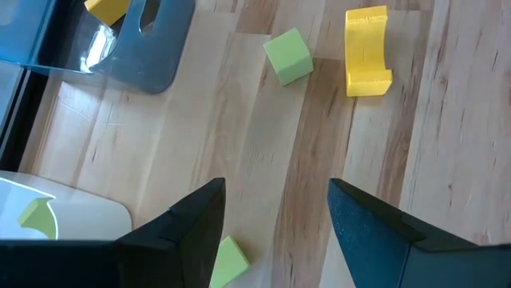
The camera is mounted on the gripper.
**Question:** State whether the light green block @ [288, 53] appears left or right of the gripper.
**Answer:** Right.

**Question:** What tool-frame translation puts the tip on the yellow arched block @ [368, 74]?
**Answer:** Should be 0.071 metres right, 0.040 metres up and 0.098 metres forward.

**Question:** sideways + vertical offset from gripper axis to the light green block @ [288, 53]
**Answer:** In the gripper's frame, pointing the fingers straight at the light green block @ [288, 53] calls for a shift of 0.015 metres right and 0.055 metres up.

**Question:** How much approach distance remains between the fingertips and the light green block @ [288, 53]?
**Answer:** 0.125 metres or so.

